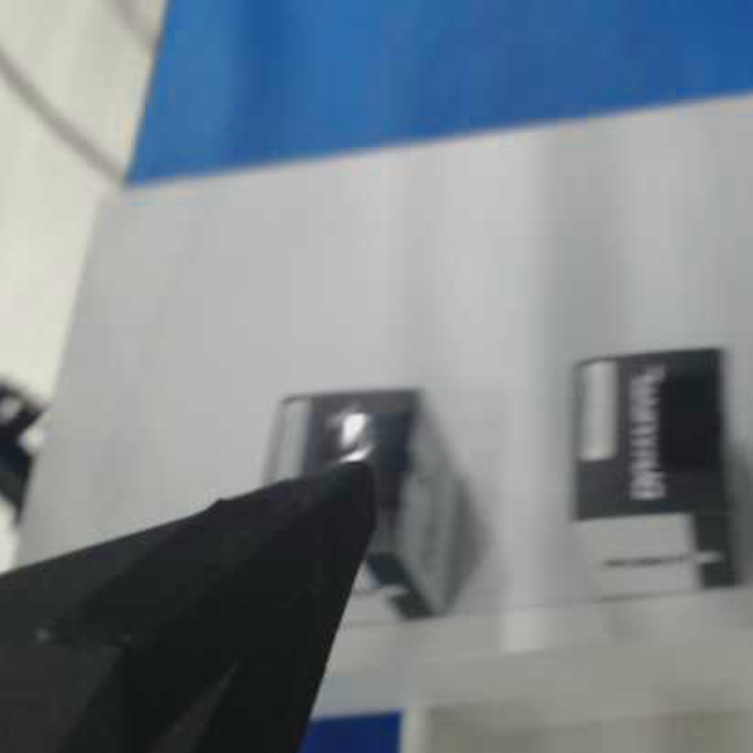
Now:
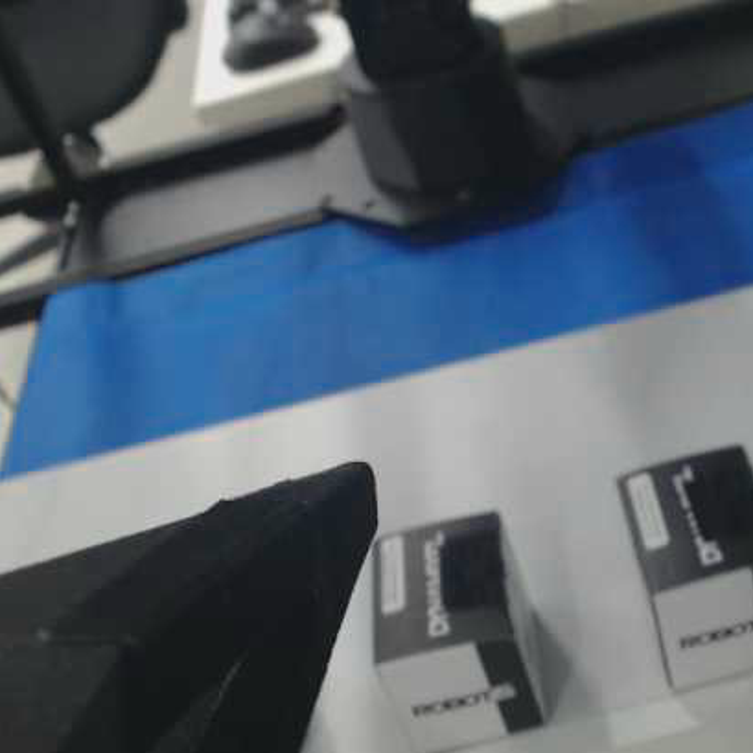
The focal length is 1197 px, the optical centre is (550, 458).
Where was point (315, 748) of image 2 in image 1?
[489, 570]
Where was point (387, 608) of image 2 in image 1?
[590, 454]
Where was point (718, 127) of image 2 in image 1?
out of view
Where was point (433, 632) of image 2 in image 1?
[642, 494]
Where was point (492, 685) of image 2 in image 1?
[697, 551]
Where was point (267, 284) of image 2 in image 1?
out of view
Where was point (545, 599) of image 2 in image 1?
[751, 431]
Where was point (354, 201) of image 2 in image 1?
out of view
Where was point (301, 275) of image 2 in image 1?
out of view
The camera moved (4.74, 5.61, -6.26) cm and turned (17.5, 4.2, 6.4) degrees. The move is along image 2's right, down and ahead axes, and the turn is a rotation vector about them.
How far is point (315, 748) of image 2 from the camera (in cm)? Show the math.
Match in image 1: (489, 570)
Lens distortion: small
Corrected for the turn = (489, 570) rotated by (-17.5, -4.2, -6.4) degrees = (427, 976)
Disparity in y = 976 − 748 = 228 px
Pixels from centre = 976 − 458 = 518 px
Depth = (focal length × move down − pixels from centre × move ahead) / disparity = (1197 × 5.61 − 518 × (-6.26)) / 228 = (6715.17 − (-3242.68)) / 228 = 9957.85 / 228 = 43.7 cm
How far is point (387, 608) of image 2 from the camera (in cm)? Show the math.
Match in image 1: (590, 454)
Lens distortion: small
Corrected for the turn = (590, 454) rotated by (-17.5, -4.2, -6.4) degrees = (522, 831)
Disparity in y = 831 − 608 = 223 px
Pixels from centre = 831 − 458 = 373 px
Depth = (focal length × move down − pixels from centre × move ahead) / disparity = (1197 × 5.61 − 373 × (-6.26)) / 223 = (6715.17 − (-2334.98)) / 223 = 9050.15 / 223 = 40.6 cm
